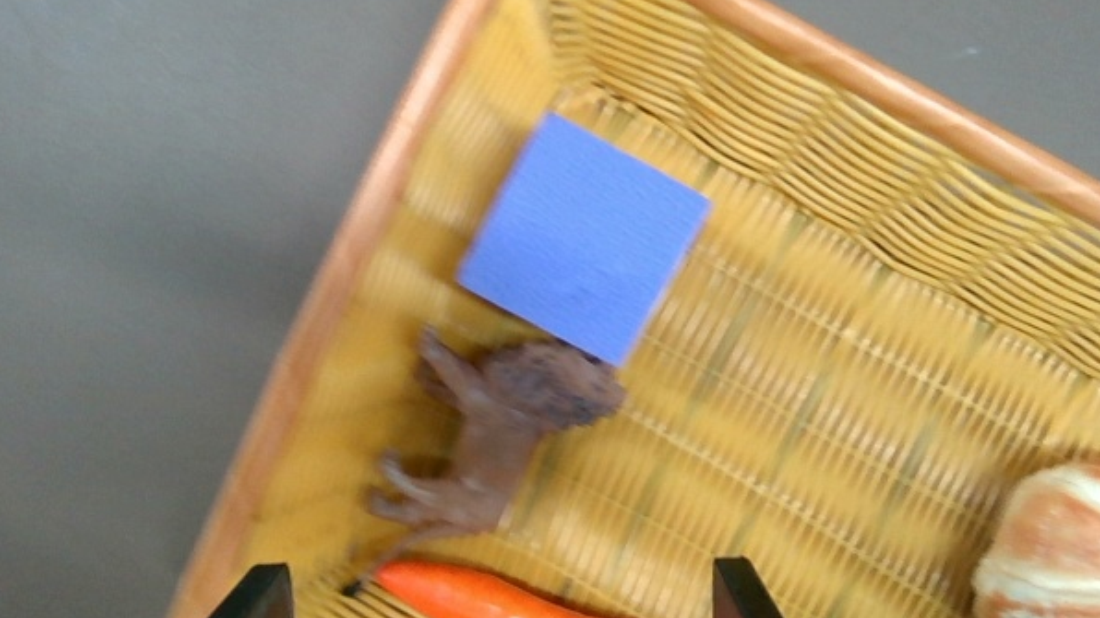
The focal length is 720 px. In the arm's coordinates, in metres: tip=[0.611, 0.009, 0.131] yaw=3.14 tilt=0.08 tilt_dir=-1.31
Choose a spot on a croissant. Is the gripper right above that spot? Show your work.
Croissant: at (1058, 570)
Where the gripper would land: (527, 462)
Error right in the picture ≈ 0.189 m
Error up in the picture ≈ -0.039 m
Picture right, in the arm's axes = (cos(yaw), sin(yaw)) = (cos(3.14), sin(3.14)) = (-1.000, 0.002)
Picture up, in the arm's axes = (-sin(yaw), cos(yaw)) = (-0.002, -1.000)
Move = error right × picture right + error up × picture up = 0.189 × (-1.000, 0.002) + (-0.039) × (-0.002, -1.000) = (-0.189, 0.039) m
Goal = tip + move = (0.611, 0.009) + (-0.189, 0.039) = (0.422, 0.048) m
Distance to move = √((-0.189)² + 0.039²) = 0.193 m
Lined up (within 0.02 m)? 0.193 ≥ 0.02, so no
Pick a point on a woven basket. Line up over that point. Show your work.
Woven basket: at (894, 327)
Where the gripper would land: (527, 462)
Error right in the picture ≈ 0.148 m
Error up in the picture ≈ 0.046 m
Picture right, in the arm's axes = (cos(yaw), sin(yaw)) = (cos(3.14), sin(3.14)) = (-1.000, 0.002)
Picture up, in the arm's axes = (-sin(yaw), cos(yaw)) = (-0.002, -1.000)
Move = error right × picture right + error up × picture up = 0.148 × (-1.000, 0.002) + 0.046 × (-0.002, -1.000) = (-0.148, -0.046) m
Goal = tip + move = (0.611, 0.009) + (-0.148, -0.046) = (0.463, -0.037) m
Distance to move = √((-0.148)² + (-0.046)²) = 0.155 m
Lined up before moving (within 0.02 m)? 0.155 ≥ 0.02, so no
